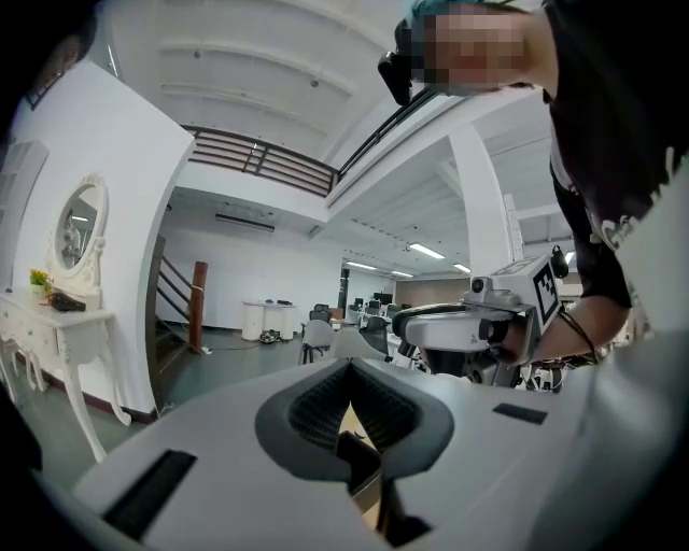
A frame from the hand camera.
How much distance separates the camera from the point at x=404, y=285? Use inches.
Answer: 266.6 in.
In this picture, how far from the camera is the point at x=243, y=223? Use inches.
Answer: 107.3 in.
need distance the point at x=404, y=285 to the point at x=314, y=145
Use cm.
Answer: 633.5 cm.
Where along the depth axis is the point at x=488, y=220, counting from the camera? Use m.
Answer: 0.705 m.
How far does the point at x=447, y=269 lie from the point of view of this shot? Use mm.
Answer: 5426 mm.
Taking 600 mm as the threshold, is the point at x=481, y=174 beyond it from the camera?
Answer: Yes.
